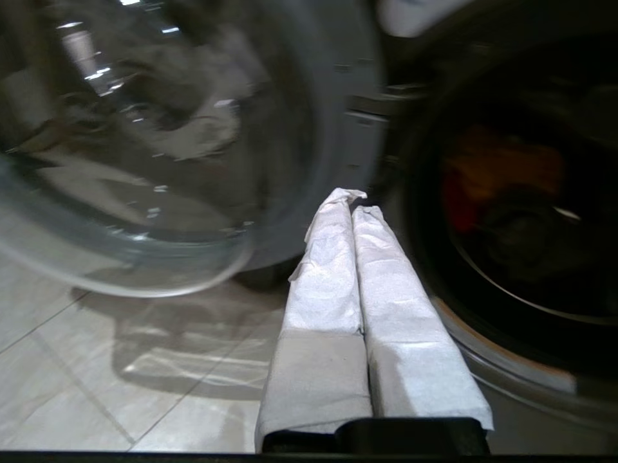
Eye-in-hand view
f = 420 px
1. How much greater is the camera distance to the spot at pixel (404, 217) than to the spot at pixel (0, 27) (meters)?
0.190
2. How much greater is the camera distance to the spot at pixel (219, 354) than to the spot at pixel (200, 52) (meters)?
0.499
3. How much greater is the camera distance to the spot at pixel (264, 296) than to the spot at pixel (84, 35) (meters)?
0.584
